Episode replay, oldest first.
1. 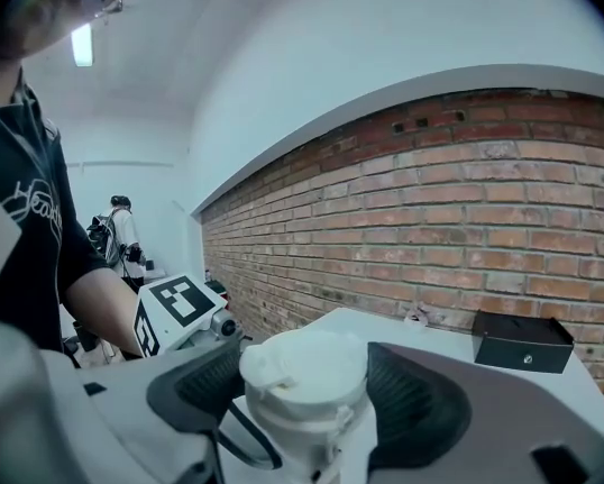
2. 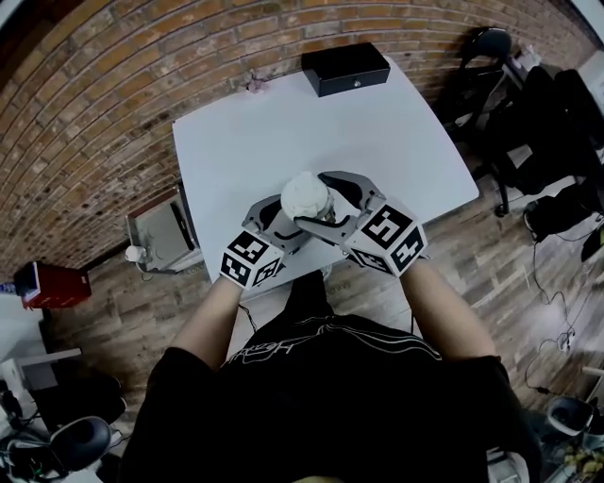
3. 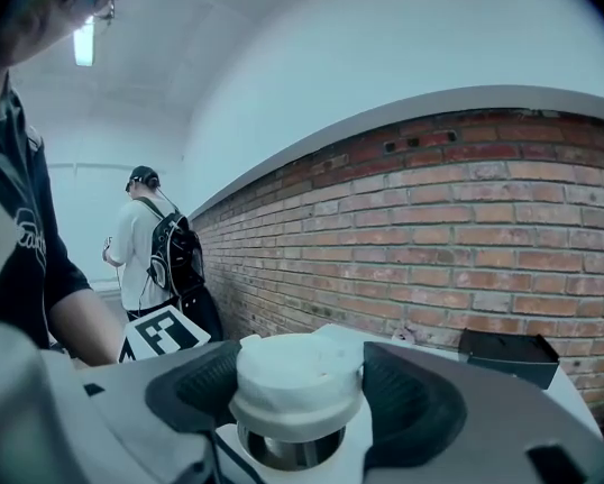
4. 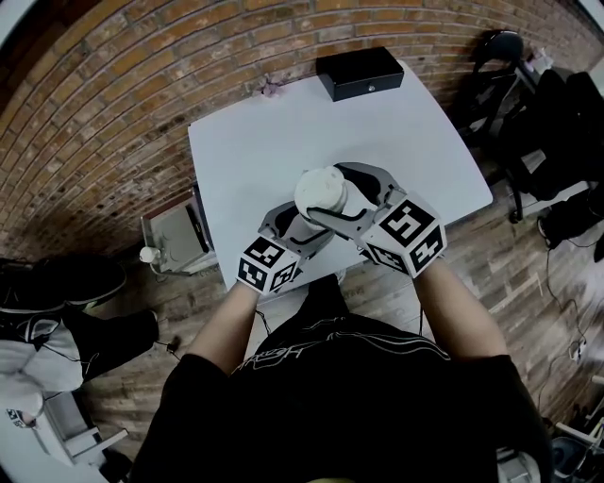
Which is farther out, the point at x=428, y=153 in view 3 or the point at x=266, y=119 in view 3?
The point at x=266, y=119 in view 3 is further.
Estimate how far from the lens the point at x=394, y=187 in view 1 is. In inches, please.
18.6 inches.
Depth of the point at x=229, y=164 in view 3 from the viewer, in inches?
Looks like 35.5 inches.
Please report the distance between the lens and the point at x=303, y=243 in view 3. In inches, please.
It's about 28.1 inches away.
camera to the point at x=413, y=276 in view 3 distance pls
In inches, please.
Depth: 16.9 inches.
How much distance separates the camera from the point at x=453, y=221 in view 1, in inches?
Looks like 14.3 inches.
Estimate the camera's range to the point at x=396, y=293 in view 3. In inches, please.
That's 18.0 inches.
